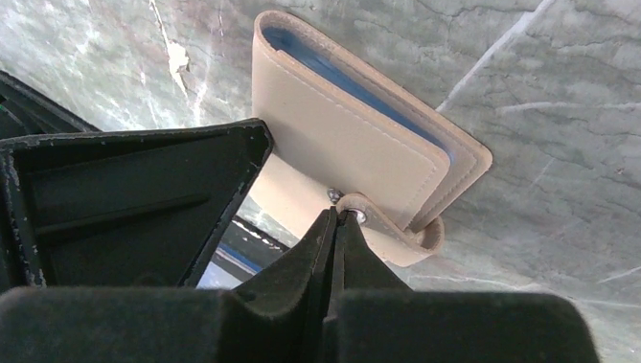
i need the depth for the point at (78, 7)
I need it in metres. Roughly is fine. 0.21 metres.
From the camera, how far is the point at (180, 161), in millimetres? 137 millimetres.
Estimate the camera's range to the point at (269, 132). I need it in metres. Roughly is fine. 0.16 metres.
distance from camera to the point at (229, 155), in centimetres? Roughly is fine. 15 centimetres.
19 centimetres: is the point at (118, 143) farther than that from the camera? No.
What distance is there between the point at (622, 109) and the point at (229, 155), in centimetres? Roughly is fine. 11 centimetres.
